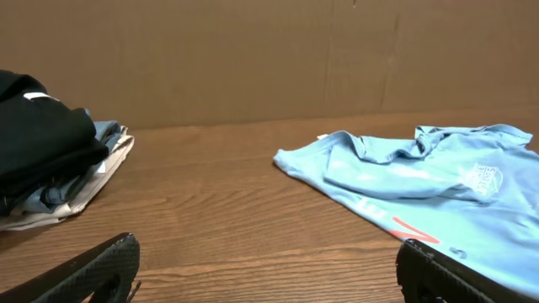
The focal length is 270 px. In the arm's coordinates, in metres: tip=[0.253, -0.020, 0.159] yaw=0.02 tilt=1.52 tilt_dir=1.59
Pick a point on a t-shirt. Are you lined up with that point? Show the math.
T-shirt: pixel (442, 186)
Going straight down, the gripper lands: below the picture
Offset right in the picture ≈ 0.247 m
Offset up in the picture ≈ 0.250 m
Picture right, in the arm's axes = (cos(yaw), sin(yaw)) = (cos(0.02), sin(0.02)) = (1.000, 0.020)
Picture up, in the arm's axes = (-sin(yaw), cos(yaw)) = (-0.020, 1.000)
Move = offset right × picture right + offset up × picture up = 0.247 × (1.000, 0.020) + 0.250 × (-0.020, 1.000) = (0.242, 0.255) m
Target = tip + move = (0.253, -0.020) + (0.242, 0.255) = (0.495, 0.235) m
Length of the move = √(0.242² + 0.255²) = 0.352 m
Lined up (within 0.02 m)? 0.352 ≥ 0.02, so no
